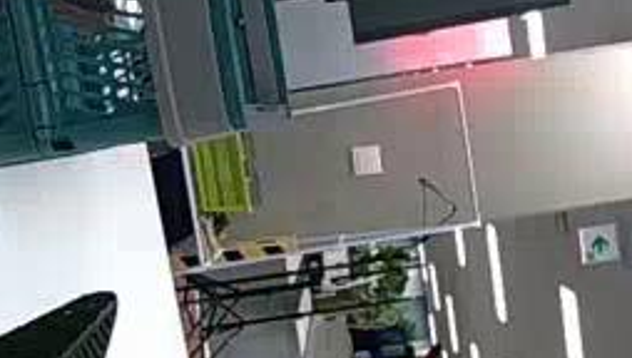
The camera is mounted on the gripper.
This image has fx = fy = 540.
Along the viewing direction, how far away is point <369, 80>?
91.9 inches.
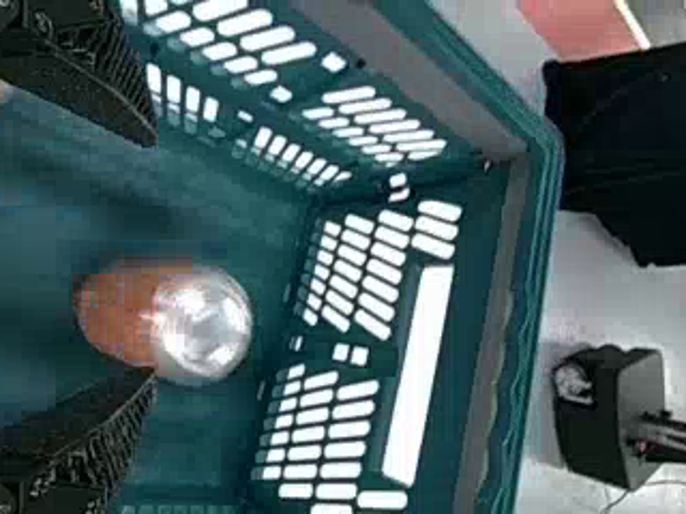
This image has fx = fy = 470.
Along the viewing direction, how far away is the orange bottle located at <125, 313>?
10.6 inches.
